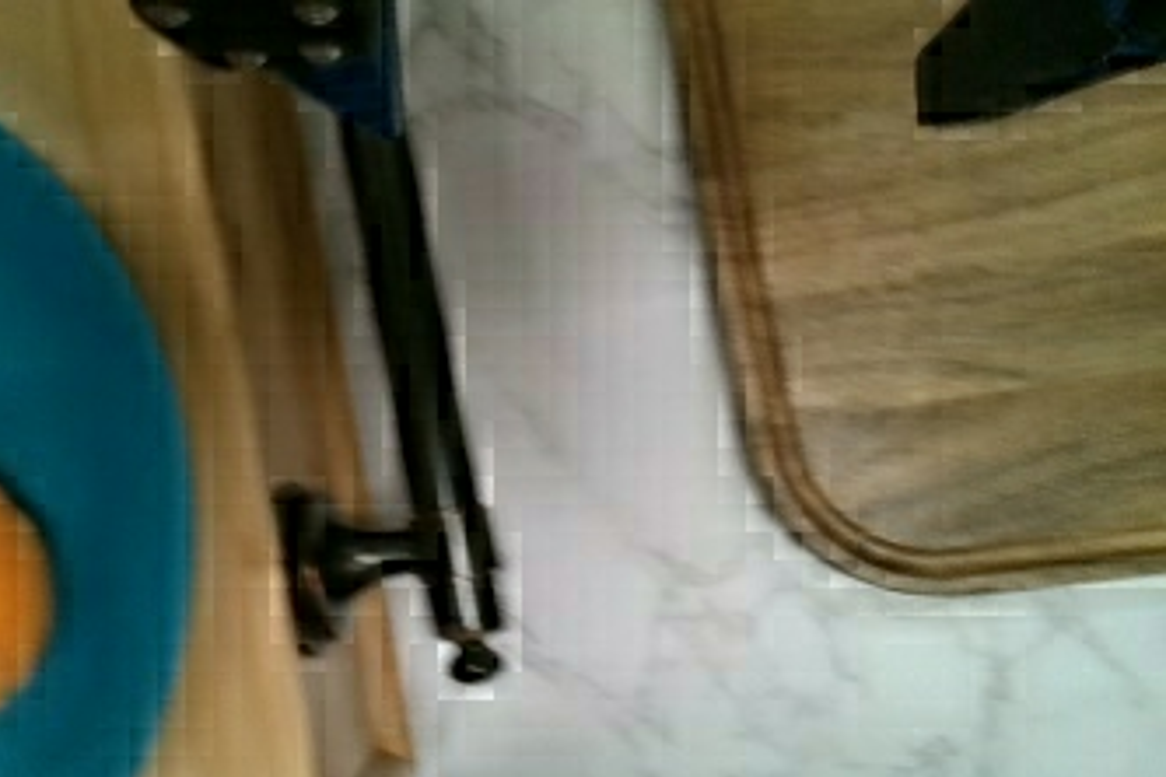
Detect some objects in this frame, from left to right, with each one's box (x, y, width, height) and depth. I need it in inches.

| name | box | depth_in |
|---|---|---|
| black metal bracket | [133, 0, 371, 682] | 12.1 |
| brown wooden tray | [672, 0, 494, 592] | 14.1 |

